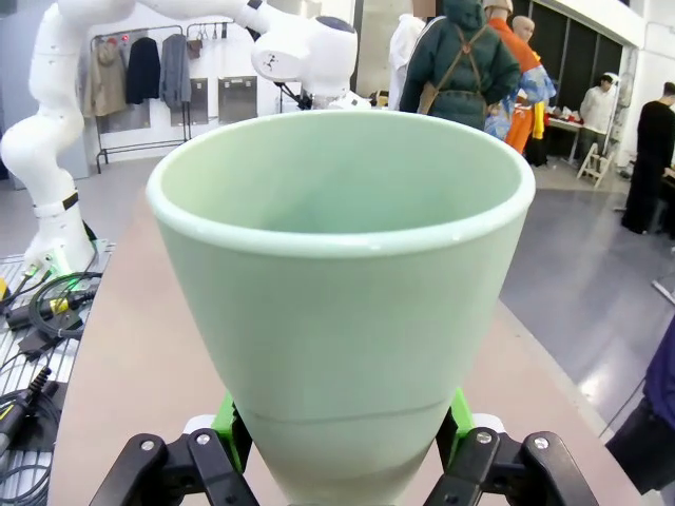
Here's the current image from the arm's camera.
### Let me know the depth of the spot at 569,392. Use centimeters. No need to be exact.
Approximately 145 cm.

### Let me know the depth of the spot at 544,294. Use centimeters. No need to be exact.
Approximately 208 cm.

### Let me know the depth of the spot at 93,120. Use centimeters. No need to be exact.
Approximately 310 cm.

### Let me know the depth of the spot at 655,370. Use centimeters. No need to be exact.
Approximately 52 cm.

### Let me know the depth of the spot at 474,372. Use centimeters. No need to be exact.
Approximately 44 cm.

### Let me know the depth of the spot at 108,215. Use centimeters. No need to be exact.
Approximately 256 cm.

